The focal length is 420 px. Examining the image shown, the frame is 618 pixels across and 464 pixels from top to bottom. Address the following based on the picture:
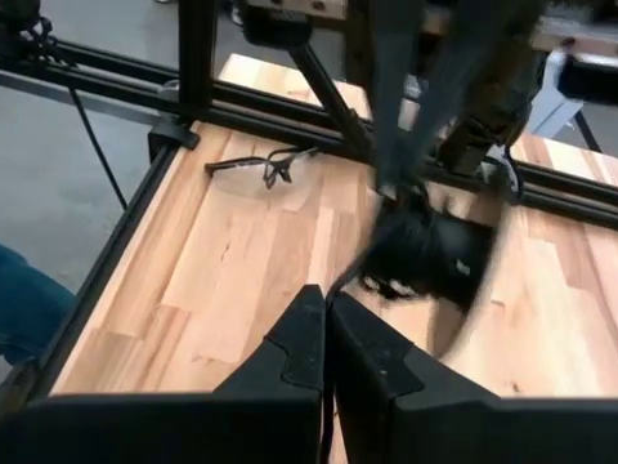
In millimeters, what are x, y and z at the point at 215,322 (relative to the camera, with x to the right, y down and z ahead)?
(-86, 83, 377)

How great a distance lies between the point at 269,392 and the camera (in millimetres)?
57

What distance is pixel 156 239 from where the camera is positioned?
41.7cm

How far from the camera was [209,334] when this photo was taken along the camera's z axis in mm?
369

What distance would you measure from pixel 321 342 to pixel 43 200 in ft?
4.871

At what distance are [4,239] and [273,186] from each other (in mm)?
1091

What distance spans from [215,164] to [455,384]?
45.2 centimetres

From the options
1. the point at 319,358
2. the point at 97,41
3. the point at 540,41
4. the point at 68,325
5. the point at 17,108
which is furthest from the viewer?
the point at 97,41

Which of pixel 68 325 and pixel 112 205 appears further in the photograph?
pixel 112 205

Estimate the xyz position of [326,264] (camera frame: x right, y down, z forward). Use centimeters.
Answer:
(1.8, 3.5, 44.7)

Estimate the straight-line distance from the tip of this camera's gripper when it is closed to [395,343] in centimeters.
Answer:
3.6

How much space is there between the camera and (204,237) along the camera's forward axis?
0.431 m

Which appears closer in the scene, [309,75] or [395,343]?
[395,343]

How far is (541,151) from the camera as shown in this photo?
2.219 ft

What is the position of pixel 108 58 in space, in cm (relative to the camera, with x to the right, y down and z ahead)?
(-27.6, -23.8, 55.6)

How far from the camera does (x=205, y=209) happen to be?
0.455 meters

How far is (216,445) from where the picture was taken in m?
0.035

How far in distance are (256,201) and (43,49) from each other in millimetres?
353

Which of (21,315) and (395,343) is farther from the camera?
(21,315)

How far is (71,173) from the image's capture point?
1.372 metres

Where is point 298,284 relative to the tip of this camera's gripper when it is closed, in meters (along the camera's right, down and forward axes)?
(-0.016, 0.034, 0.314)

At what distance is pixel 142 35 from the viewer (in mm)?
1959

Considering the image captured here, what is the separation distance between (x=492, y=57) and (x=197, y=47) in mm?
387

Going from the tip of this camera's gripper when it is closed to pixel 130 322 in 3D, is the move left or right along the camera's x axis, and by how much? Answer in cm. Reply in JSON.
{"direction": "left", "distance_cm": 16.2}

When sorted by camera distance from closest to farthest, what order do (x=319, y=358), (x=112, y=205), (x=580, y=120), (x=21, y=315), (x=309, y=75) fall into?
(x=319, y=358) < (x=309, y=75) < (x=21, y=315) < (x=112, y=205) < (x=580, y=120)

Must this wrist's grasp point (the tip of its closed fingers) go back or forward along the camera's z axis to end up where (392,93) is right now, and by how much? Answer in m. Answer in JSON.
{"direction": "forward", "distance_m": 0.040}

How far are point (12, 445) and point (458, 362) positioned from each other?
16.82 inches
